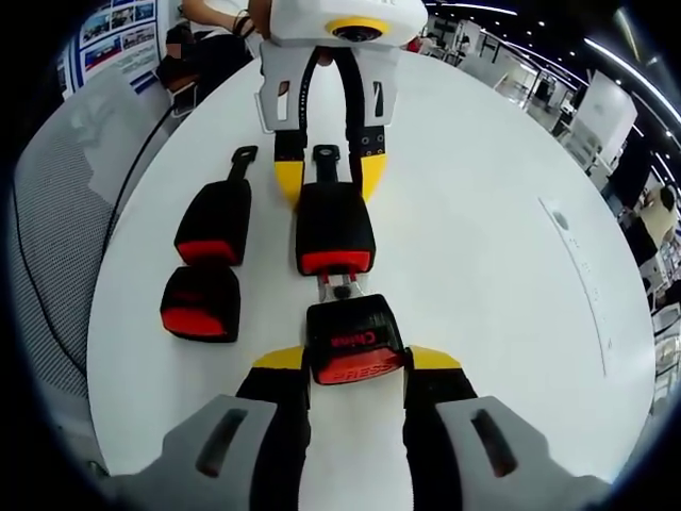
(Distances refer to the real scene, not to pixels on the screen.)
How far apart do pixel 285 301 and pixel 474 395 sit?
123 millimetres

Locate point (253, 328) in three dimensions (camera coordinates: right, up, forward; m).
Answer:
(-0.061, -0.048, 0.132)

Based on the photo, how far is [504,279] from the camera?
0.174 m

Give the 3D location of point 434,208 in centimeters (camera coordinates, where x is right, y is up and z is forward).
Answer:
(8.7, 4.6, 21.0)

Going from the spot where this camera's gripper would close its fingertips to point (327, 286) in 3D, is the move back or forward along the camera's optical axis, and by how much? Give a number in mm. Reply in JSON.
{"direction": "forward", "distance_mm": 23}

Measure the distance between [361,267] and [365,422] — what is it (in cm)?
10.1

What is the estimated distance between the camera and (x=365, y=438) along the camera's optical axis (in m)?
0.102

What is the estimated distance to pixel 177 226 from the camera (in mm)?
167

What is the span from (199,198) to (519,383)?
302mm

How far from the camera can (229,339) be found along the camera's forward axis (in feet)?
0.377

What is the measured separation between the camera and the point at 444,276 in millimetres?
169

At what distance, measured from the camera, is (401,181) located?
225 millimetres

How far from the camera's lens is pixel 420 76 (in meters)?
0.519

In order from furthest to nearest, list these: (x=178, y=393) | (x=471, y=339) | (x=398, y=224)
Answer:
(x=398, y=224) > (x=471, y=339) > (x=178, y=393)

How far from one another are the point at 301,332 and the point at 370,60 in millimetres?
192

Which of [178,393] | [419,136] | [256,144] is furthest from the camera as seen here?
[419,136]

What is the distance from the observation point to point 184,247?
0.411ft

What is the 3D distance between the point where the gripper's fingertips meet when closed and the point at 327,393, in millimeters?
28

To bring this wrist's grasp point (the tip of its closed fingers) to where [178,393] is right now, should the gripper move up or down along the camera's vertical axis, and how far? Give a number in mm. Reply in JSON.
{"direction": "down", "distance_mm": 32}

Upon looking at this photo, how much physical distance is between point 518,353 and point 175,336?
26.9cm

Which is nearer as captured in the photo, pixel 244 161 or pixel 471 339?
pixel 471 339

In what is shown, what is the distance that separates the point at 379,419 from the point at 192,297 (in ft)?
0.438

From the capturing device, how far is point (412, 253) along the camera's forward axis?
6.97 inches

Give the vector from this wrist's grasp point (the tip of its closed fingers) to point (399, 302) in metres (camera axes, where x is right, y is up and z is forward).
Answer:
(0.033, 0.027, 0.028)

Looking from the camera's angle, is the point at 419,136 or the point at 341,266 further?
the point at 419,136

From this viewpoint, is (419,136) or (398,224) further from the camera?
(419,136)

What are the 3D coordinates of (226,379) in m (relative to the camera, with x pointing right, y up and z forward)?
(-0.076, -0.079, 0.111)
